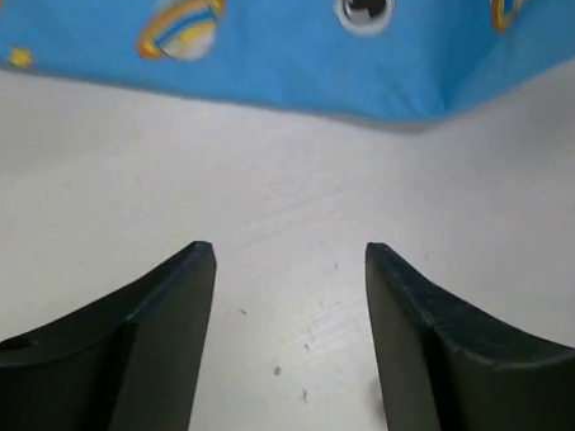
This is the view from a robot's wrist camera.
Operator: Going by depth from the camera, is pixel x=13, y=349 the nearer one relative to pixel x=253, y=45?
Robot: Yes.
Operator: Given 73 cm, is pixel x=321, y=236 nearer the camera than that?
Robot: Yes.
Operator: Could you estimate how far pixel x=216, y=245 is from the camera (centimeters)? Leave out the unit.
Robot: 30.4
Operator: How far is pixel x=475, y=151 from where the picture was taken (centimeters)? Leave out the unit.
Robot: 33.9
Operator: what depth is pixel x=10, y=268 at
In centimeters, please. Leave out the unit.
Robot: 27.8
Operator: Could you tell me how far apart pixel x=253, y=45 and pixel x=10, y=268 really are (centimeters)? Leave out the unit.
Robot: 18.5
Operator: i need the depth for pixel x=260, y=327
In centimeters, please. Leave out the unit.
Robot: 31.7
